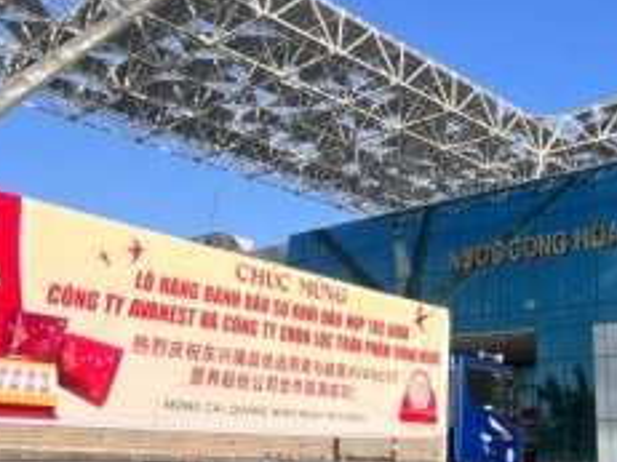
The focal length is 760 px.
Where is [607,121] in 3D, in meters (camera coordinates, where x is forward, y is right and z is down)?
(41.32, 16.91, -6.16)

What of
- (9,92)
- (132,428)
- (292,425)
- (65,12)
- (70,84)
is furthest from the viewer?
(70,84)

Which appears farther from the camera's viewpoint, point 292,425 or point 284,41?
point 284,41

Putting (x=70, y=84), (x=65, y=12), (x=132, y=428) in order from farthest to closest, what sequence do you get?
1. (x=70, y=84)
2. (x=65, y=12)
3. (x=132, y=428)

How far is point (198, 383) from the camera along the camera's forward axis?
1014 cm

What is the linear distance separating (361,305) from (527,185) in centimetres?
2547

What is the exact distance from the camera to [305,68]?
34.4 meters

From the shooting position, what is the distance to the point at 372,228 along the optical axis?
139 ft

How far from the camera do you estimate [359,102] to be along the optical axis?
37.4m

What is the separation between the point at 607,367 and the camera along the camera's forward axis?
30081 millimetres

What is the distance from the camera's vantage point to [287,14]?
31.2 meters

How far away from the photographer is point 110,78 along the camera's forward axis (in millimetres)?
36675

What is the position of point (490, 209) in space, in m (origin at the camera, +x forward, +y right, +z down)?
(37.05, 9.14, -1.06)

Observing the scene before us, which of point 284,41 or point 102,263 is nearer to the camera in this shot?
point 102,263

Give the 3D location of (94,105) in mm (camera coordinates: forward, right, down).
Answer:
(38911, -10493, -6234)

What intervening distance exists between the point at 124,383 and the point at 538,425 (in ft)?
87.6

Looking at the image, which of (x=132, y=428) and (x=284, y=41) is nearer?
(x=132, y=428)

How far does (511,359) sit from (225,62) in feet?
69.2

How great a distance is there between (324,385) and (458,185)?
39.2 meters

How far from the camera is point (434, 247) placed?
38744mm

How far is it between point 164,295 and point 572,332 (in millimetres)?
25907

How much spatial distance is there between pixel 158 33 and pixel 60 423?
86.7 ft

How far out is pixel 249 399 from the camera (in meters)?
10.7
